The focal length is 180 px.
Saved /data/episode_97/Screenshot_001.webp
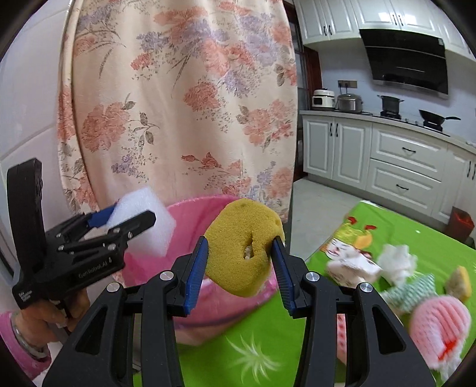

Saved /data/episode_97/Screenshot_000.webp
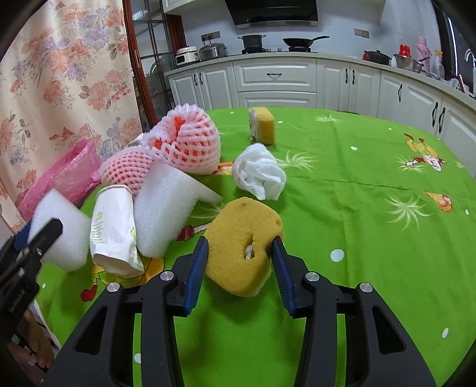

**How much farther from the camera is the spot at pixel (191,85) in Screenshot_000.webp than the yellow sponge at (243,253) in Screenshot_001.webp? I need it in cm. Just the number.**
149.0

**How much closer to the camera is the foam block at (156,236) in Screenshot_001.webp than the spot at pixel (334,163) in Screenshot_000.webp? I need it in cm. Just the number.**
3.5

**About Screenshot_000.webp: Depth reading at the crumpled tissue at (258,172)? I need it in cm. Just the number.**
17.3

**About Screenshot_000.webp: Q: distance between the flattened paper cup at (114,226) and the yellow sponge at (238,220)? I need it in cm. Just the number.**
11.3

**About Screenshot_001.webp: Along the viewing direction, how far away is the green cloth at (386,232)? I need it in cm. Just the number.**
28.8

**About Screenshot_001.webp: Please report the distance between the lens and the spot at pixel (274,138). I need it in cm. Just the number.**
55.4

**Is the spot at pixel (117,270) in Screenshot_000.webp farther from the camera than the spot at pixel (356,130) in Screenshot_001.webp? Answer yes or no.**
no

